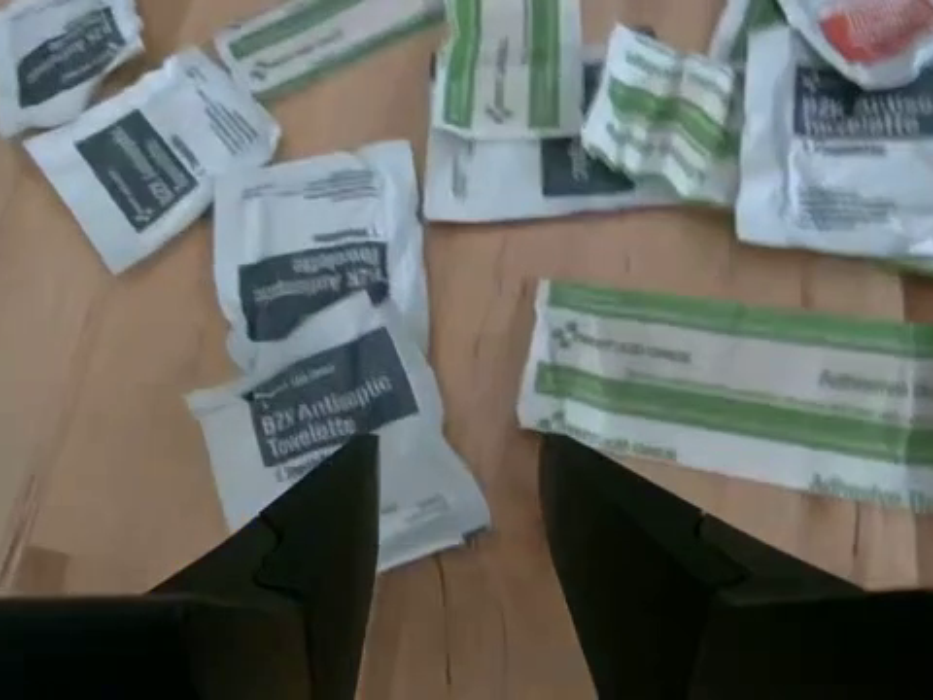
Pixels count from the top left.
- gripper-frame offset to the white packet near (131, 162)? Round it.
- 0.09 metres left, 0.04 metres up and 0.08 metres forward
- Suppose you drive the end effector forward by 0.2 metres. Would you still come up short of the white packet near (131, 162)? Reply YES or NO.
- NO
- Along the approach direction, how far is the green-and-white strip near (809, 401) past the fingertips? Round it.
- 0.01 metres
